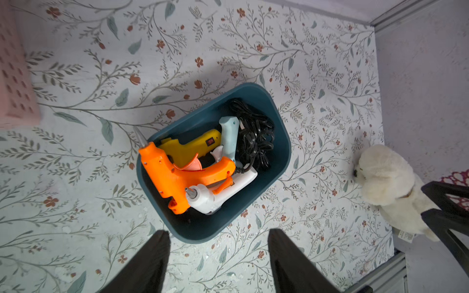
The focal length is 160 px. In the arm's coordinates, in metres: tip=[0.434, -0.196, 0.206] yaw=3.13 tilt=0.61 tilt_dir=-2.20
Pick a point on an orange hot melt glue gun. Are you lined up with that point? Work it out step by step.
Orange hot melt glue gun: pixel (177, 174)
Going straight down, the gripper lands at: (186, 188)
Error right in the image ≈ -0.010 m
Error up in the image ≈ 0.017 m
Image right, in the arm's axes = (cos(yaw), sin(yaw)) = (cos(3.13), sin(3.13)) = (-1.000, 0.012)
Image up, in the arm's axes = (-sin(yaw), cos(yaw)) = (-0.012, -1.000)
Move = error right × image right + error up × image up = -0.010 × (-1.000, 0.012) + 0.017 × (-0.012, -1.000) = (0.010, -0.017) m
Target = tip + move = (0.434, -0.196) + (0.010, -0.017) = (0.444, -0.213) m
Distance to move = √(0.010² + (-0.017)²) = 0.01972 m
Lined up (within 0.02 m)? 0.01972 < 0.02, so yes
